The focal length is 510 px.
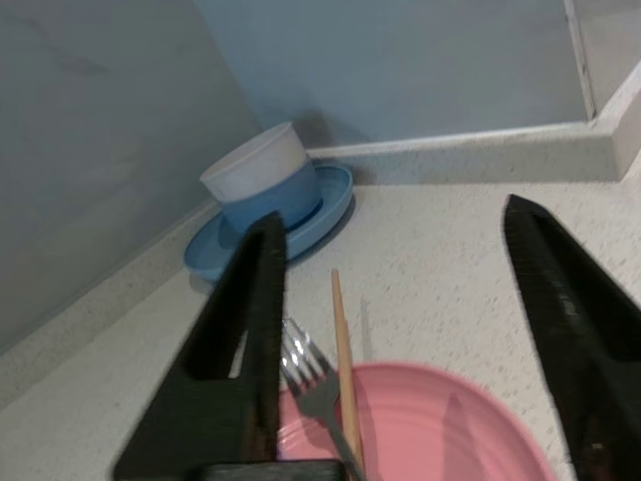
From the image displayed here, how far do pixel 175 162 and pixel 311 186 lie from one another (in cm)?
19.6

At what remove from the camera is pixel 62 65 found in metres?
0.556

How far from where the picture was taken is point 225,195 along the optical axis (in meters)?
0.536

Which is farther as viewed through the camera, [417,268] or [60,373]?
[60,373]

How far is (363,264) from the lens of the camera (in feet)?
1.389

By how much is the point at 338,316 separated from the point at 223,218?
0.364m

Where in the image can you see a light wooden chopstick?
[341, 337]

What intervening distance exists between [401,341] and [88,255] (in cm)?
41.6

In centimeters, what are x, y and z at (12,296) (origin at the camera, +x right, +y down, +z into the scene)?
(-32.1, 5.9, 54.4)

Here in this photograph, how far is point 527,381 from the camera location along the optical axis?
252 mm

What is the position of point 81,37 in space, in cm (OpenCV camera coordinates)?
(-26.0, -22.1, 56.6)

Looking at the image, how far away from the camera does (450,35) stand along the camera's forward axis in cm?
40.9

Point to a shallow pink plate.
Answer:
(435, 444)

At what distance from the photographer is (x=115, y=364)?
1.588 feet

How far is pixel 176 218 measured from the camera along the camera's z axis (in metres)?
0.654

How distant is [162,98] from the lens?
62.8 centimetres

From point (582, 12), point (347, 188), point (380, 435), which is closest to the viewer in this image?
point (380, 435)

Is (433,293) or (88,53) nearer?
(433,293)

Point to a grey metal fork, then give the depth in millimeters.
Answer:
[308, 378], 289 millimeters

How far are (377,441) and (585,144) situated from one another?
271 millimetres
